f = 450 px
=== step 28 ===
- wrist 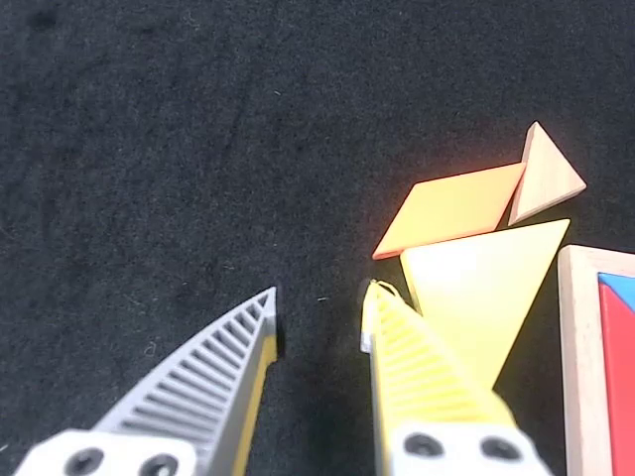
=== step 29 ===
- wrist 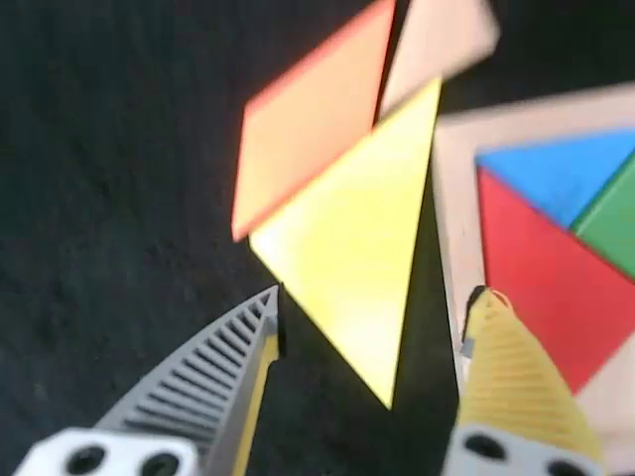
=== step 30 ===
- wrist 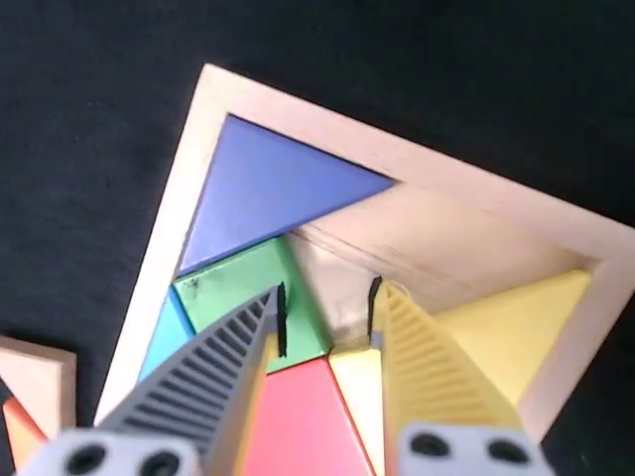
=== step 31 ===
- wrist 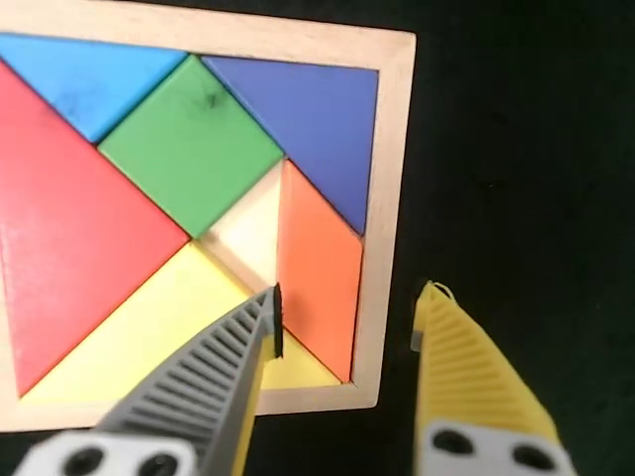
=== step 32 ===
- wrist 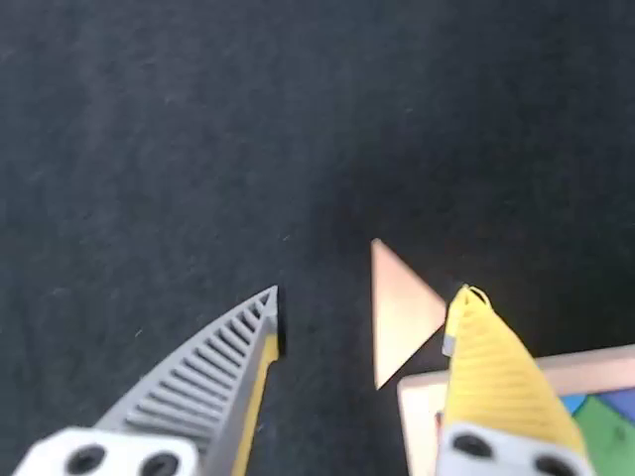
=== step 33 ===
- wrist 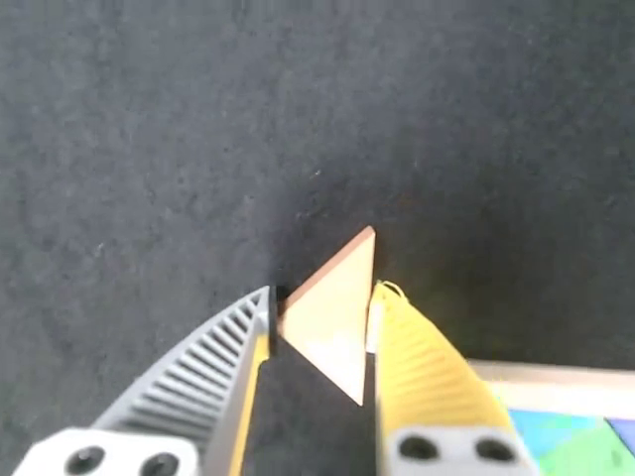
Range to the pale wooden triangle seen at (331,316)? About 117 millimetres
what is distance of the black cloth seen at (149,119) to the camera About 100 millimetres
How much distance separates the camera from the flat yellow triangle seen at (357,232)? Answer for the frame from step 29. About 132 millimetres
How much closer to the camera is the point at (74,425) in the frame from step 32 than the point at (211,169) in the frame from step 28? 33 millimetres
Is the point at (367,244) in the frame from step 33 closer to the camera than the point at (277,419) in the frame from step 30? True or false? True
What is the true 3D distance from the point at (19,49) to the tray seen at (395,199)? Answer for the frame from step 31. About 109 millimetres
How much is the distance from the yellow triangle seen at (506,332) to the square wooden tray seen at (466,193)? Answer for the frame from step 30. About 37 millimetres
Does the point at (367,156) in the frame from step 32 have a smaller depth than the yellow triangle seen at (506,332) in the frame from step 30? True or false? False
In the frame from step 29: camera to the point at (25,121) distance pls About 130 millimetres
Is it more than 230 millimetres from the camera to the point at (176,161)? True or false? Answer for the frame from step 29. False
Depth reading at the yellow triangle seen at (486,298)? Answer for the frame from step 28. About 154 millimetres
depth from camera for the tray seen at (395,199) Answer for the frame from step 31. About 141 millimetres
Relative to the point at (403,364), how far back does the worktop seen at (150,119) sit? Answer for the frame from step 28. About 90 millimetres
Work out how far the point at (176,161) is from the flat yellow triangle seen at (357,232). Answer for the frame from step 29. About 57 millimetres
